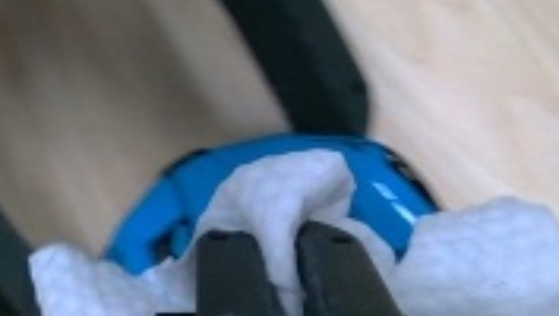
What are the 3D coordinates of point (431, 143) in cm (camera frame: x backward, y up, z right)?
(-17.0, 0.3, 3.6)

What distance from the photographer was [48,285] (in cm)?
9.7

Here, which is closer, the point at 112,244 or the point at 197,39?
the point at 112,244

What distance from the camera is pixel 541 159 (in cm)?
17.1

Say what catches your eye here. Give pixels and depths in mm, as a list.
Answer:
- wipe (481, 270): 93 mm
- car (175, 216): 123 mm

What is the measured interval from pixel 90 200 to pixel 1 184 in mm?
21

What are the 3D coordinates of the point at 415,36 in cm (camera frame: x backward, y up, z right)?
(-18.8, 3.1, 3.5)

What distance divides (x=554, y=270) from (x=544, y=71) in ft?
0.335

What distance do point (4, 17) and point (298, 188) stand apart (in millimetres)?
118

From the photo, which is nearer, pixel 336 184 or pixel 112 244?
pixel 336 184

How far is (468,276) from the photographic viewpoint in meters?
0.093

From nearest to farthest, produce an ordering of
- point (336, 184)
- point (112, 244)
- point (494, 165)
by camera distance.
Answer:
point (336, 184) < point (112, 244) < point (494, 165)

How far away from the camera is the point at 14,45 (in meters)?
0.174

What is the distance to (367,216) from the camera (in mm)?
117

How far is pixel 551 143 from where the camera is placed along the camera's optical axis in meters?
0.174

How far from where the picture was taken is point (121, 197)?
0.154m

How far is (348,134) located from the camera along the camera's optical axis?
5.79 inches

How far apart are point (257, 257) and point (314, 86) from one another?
6.6 cm
